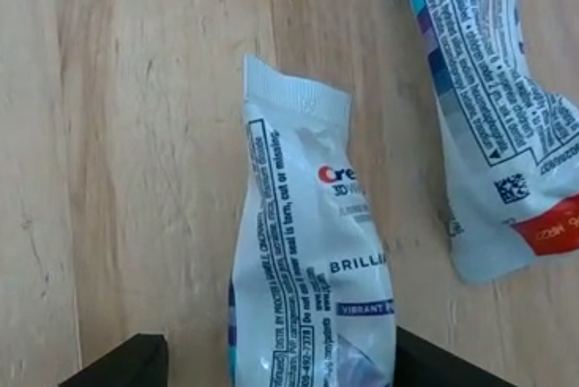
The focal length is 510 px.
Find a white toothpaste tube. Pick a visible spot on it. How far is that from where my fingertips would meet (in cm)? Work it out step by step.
Where the fingertips would meet: at (269, 344), depth ≈ 11.0 cm
White toothpaste tube: at (310, 345), depth ≈ 9.0 cm
Ahead = object depth - fingertip depth = 9.0 - 11.0 = -2.0 cm
Right of the fingertips ≈ 0.5 cm
Down from the fingertips ≈ -0.3 cm
Distance = √(ahead² + right² + down²) = √((-2.0)² + 0.5² + (-0.3)²) = 2.1 cm
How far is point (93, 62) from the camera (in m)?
0.112
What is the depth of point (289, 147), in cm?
8.9
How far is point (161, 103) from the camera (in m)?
0.113
